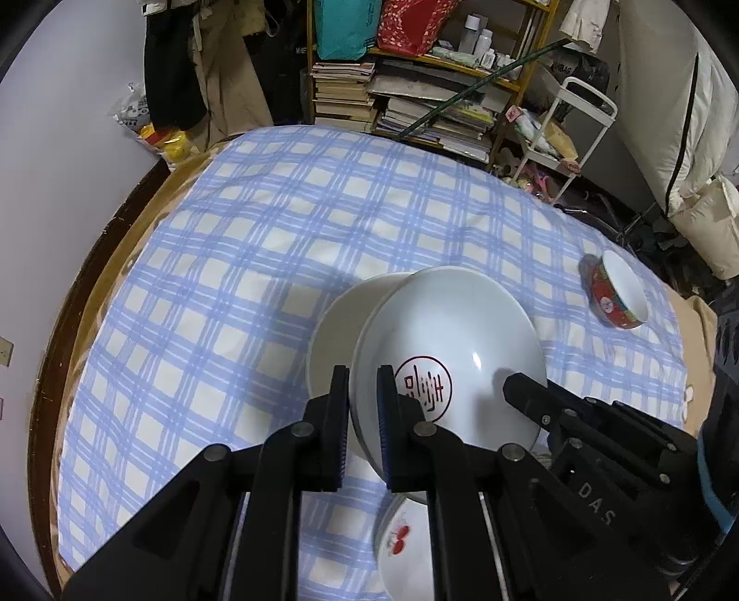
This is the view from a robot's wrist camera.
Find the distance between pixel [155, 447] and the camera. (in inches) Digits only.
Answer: 7.2
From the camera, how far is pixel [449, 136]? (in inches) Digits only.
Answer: 34.4
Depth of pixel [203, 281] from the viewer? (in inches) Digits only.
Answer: 10.1
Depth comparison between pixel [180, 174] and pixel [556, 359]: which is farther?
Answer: pixel [180, 174]
